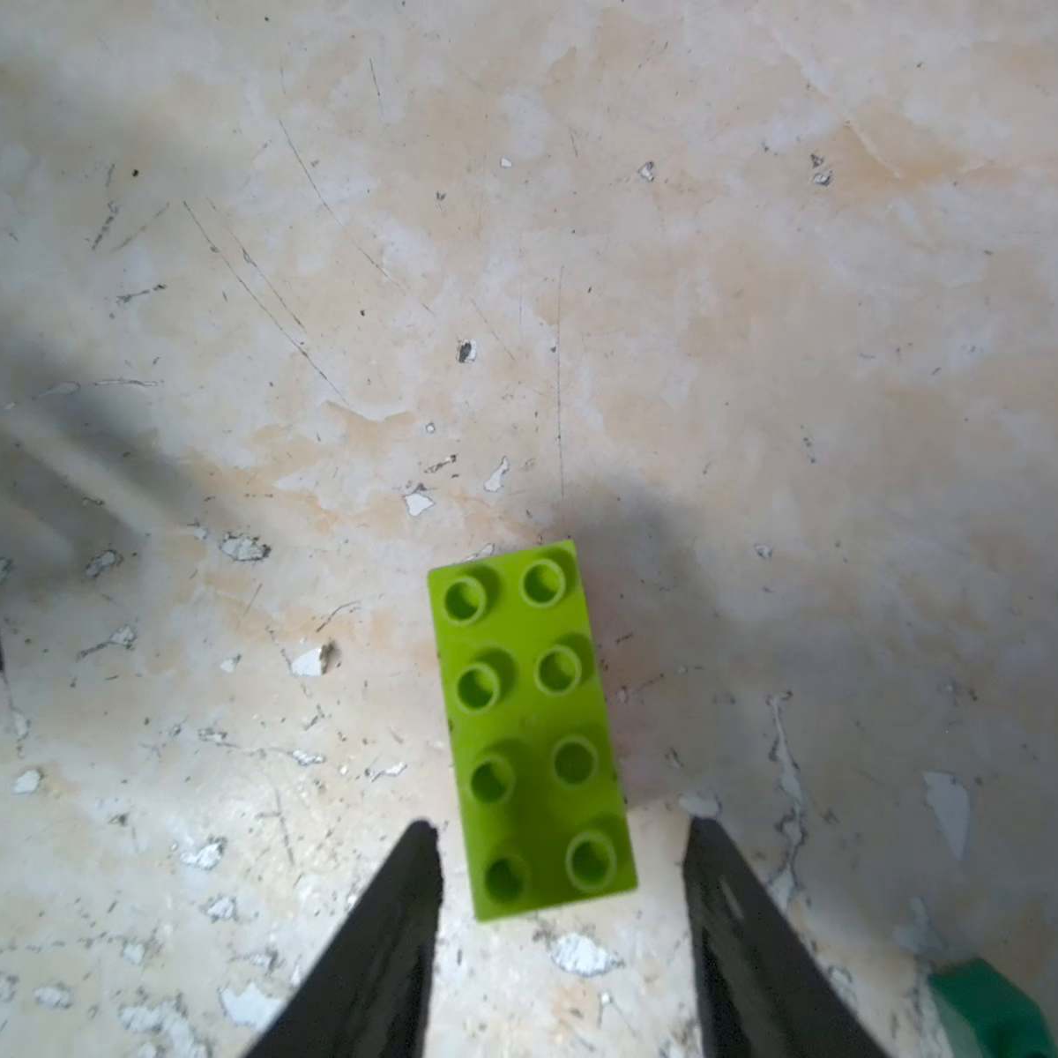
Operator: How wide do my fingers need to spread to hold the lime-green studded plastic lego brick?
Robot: Roughly 1.2 inches
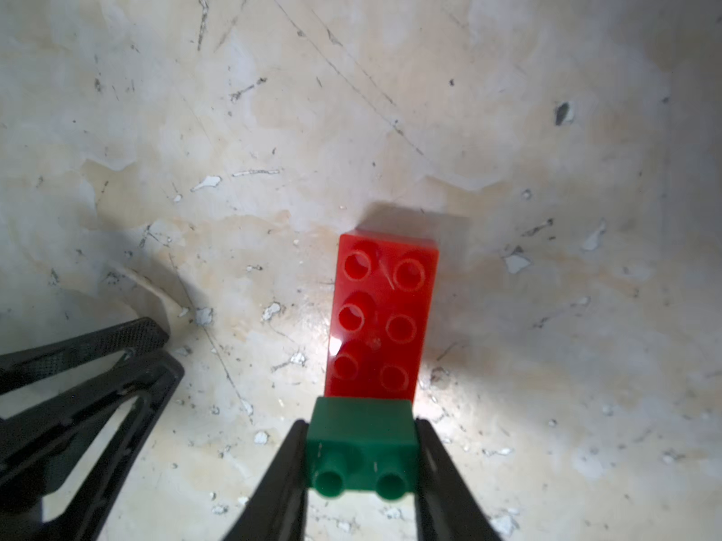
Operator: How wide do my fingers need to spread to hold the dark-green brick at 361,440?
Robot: Roughly 1.2 inches
